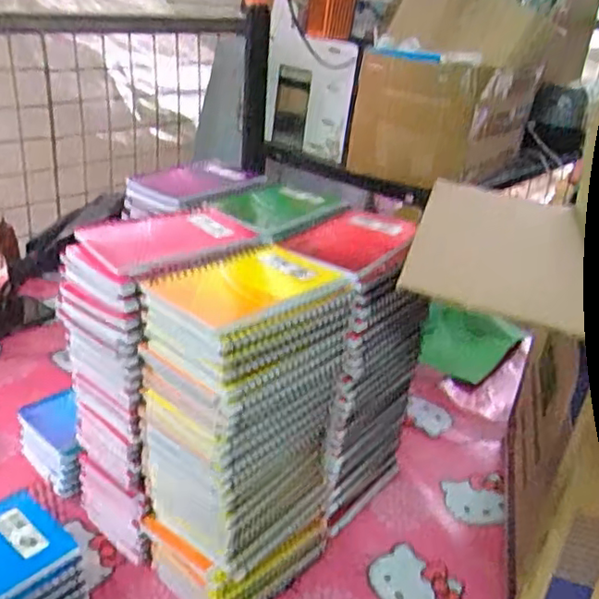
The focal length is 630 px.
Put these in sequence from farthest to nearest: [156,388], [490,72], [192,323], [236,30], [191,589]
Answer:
1. [236,30]
2. [490,72]
3. [191,589]
4. [156,388]
5. [192,323]

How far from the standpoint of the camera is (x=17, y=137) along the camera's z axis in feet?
3.379

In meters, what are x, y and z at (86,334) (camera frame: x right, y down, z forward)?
(-0.169, 0.027, 0.503)

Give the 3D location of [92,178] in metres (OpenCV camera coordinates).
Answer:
(-0.376, -0.220, 1.153)

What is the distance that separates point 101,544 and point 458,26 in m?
0.981

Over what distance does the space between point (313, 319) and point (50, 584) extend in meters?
0.264

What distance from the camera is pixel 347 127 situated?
1.220 m

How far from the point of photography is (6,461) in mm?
666

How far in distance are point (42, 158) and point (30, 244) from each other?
147 millimetres

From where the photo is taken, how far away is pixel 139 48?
55.75 inches

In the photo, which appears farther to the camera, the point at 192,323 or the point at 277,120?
the point at 277,120

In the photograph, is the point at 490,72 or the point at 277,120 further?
the point at 277,120

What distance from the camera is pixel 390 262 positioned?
20.66 inches

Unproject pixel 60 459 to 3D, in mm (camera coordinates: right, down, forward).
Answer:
(-235, 158, 623)

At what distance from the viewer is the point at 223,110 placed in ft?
4.631

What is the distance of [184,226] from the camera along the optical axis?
546 millimetres

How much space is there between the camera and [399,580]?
58.2 cm

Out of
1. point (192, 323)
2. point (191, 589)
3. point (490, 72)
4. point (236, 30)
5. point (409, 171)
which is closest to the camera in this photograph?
point (192, 323)

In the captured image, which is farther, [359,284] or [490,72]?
[490,72]

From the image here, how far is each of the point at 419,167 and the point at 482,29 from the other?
10.01 inches

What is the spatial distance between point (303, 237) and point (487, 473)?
0.358 metres

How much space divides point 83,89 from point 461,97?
0.637 metres

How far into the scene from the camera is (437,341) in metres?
1.017
